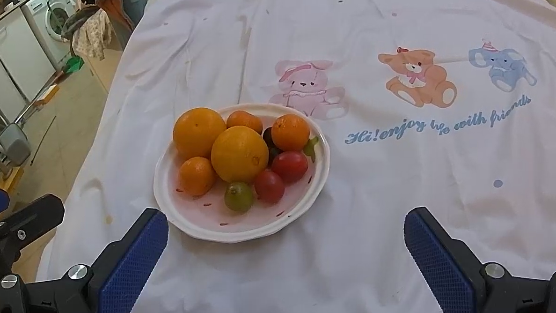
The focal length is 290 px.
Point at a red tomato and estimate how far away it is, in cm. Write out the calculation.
Location: (290, 164)
Opposite edges: (279, 153), (302, 176)
Apparent size = √((302 − 279)² + (176 − 153)²) = 33 px
Real size ≈ 3.3 cm
Distance from the camera = focal length × real size ÷ apparent size = 290 × 3.3 ÷ 33 = 29.0 cm
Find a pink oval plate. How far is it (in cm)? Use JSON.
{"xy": [204, 217], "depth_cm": 28.3}
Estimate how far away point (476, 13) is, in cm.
48.9
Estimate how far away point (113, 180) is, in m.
0.306
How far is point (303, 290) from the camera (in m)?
0.217
